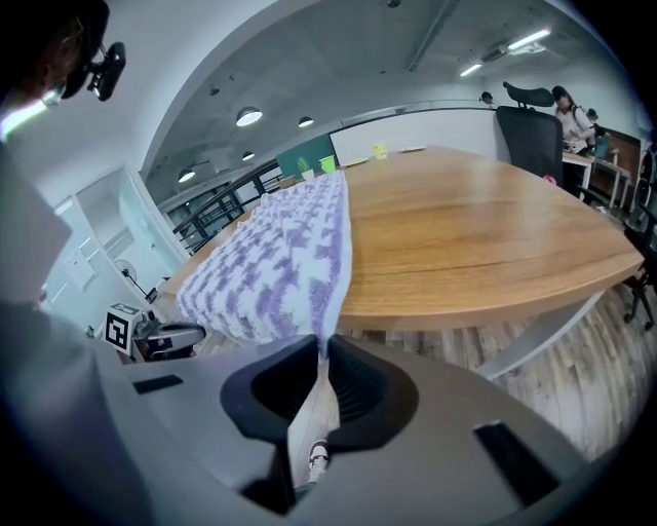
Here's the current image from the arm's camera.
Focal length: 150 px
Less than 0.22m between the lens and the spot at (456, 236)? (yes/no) yes
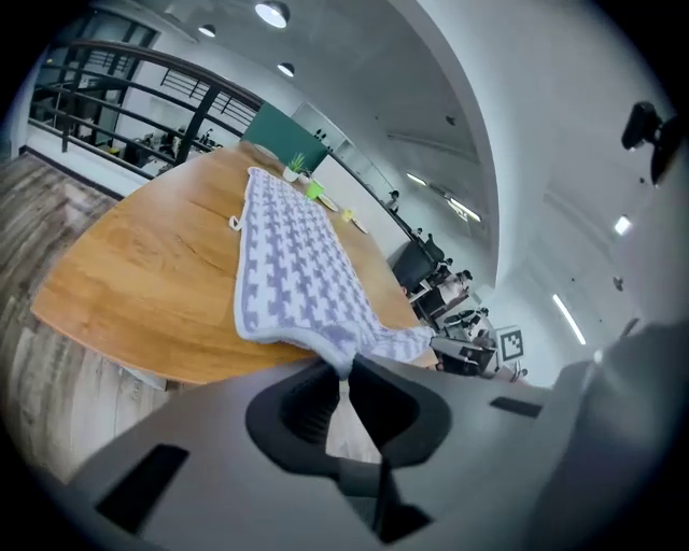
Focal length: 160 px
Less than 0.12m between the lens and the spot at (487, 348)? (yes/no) no
